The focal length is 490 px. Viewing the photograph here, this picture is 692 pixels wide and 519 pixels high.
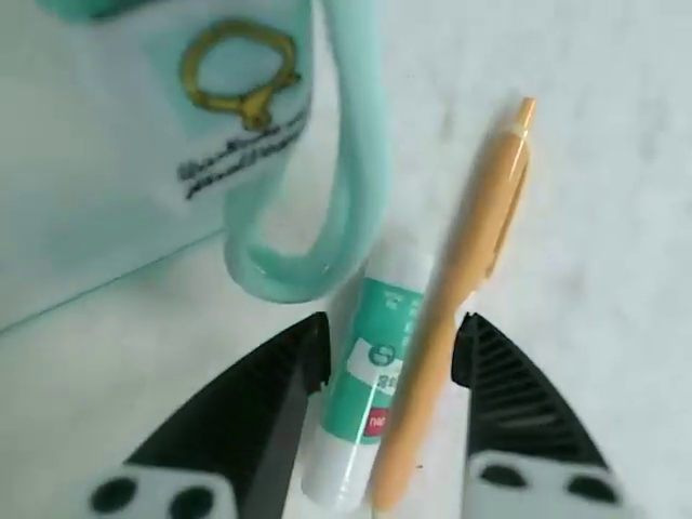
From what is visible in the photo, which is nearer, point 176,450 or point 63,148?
point 176,450

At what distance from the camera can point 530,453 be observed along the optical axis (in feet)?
0.291

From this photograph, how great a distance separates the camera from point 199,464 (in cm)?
8.3

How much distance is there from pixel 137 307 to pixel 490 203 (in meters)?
0.116

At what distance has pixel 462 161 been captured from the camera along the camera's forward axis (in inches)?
6.41

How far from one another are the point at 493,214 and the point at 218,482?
115mm

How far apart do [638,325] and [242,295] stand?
5.36 inches

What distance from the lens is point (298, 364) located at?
111mm

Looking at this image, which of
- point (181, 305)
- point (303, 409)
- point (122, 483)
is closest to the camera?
point (122, 483)

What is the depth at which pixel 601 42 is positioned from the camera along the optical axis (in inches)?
6.55

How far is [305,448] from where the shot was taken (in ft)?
0.512

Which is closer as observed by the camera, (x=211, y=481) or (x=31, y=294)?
(x=211, y=481)

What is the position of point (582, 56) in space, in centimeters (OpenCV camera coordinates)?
(7.6, -6.9, 16.6)

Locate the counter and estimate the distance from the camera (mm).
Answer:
(606,162), 168 mm

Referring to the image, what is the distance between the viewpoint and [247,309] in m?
0.157

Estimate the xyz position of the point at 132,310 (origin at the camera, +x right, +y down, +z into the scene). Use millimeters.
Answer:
(-70, 16, 151)

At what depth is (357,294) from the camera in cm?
16.2

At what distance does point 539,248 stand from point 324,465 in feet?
0.325
